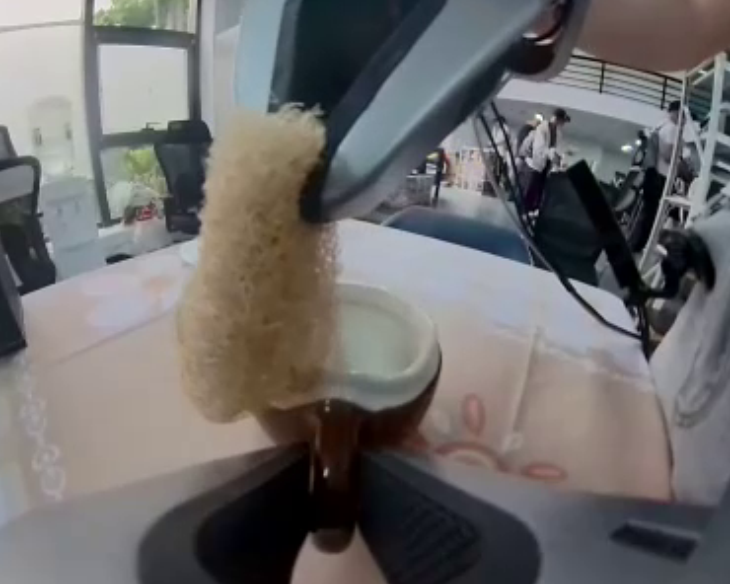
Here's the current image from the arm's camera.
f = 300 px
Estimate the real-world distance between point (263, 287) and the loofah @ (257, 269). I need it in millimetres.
5 millimetres
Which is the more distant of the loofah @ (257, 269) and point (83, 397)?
point (83, 397)
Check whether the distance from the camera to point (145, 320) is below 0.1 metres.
no
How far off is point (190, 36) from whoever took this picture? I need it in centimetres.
178.9 centimetres
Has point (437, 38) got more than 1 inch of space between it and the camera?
yes
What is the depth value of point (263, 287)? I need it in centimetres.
7.1 centimetres
